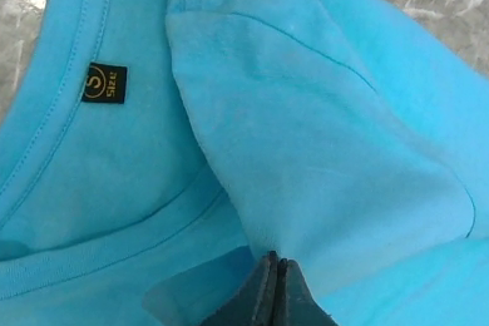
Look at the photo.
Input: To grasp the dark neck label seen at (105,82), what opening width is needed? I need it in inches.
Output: Around 0.6 in.
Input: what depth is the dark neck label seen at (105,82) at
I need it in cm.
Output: Around 20.5 cm.
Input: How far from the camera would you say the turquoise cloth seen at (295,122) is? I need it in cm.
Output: Around 22.6 cm.
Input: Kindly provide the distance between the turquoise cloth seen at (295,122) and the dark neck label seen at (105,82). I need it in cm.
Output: Around 8.3 cm.
